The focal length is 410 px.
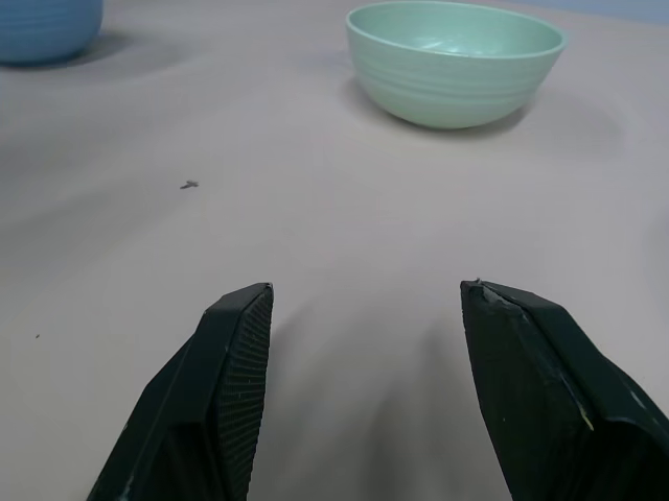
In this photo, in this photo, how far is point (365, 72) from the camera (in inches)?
9.93

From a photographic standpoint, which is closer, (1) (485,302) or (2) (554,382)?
(2) (554,382)

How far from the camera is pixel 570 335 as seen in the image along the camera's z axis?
68 mm

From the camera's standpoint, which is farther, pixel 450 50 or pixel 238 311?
pixel 450 50

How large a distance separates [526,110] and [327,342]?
0.856 feet

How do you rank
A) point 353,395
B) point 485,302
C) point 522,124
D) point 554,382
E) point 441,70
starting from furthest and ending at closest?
point 522,124 → point 441,70 → point 353,395 → point 485,302 → point 554,382

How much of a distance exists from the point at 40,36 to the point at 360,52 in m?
0.237

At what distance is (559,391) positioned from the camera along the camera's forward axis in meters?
0.061

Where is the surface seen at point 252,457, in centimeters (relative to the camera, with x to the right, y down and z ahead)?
(-1.4, 3.9, 7.7)

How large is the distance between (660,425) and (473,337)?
0.040m

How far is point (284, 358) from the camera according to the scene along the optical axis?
0.451 ft

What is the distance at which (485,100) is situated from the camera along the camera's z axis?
0.225 meters

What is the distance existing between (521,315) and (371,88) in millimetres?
216

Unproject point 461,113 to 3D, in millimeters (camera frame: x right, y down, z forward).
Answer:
(77, -79, 235)

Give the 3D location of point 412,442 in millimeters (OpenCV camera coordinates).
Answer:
(24, 55, 116)

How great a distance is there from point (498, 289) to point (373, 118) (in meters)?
0.220

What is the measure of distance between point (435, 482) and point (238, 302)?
73 mm

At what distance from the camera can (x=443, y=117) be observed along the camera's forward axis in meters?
0.245

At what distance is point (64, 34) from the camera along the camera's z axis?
12.01 inches

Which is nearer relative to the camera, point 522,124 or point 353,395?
point 353,395

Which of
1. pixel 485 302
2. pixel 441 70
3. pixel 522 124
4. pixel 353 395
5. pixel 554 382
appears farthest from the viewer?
pixel 522 124

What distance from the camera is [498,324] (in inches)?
3.13

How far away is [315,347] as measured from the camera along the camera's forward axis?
0.141m
